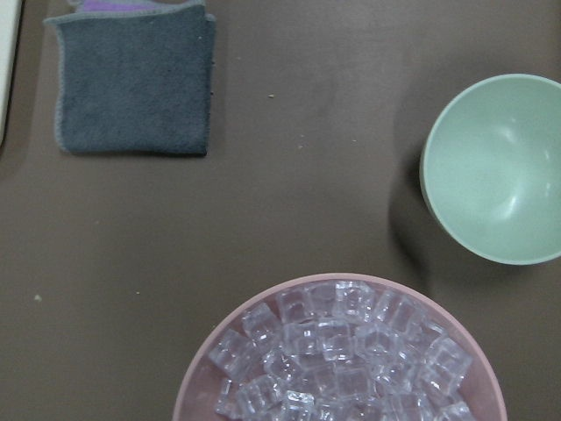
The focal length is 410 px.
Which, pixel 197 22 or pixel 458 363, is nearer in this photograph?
pixel 458 363

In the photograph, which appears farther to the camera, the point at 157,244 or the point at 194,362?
the point at 157,244

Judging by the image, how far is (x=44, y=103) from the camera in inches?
13.53

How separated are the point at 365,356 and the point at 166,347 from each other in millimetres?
165

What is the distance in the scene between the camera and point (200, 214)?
341mm

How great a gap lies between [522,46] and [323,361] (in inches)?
12.17

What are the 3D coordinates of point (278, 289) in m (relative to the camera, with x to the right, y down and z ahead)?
(-0.002, 0.050, 0.250)

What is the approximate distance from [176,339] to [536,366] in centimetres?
29.9

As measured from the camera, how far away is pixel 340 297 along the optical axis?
0.886ft

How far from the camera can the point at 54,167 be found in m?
0.342

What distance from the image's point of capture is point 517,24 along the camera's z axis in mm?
346

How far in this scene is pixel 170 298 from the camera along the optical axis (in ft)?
1.110

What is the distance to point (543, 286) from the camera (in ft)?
1.108

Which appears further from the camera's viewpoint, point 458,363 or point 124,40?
point 124,40

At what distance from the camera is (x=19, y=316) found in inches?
13.28

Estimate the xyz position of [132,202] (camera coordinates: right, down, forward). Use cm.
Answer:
(-12.5, -0.6, 34.1)

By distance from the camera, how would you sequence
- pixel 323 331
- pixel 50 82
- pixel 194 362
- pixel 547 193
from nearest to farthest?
pixel 194 362, pixel 323 331, pixel 547 193, pixel 50 82

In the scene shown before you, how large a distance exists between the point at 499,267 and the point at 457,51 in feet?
0.613

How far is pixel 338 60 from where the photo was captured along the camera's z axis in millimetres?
345

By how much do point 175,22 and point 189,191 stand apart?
0.463ft

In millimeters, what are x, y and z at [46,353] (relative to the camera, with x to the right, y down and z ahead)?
(-195, 120, 336)

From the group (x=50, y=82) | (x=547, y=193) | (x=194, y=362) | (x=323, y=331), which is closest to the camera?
(x=194, y=362)
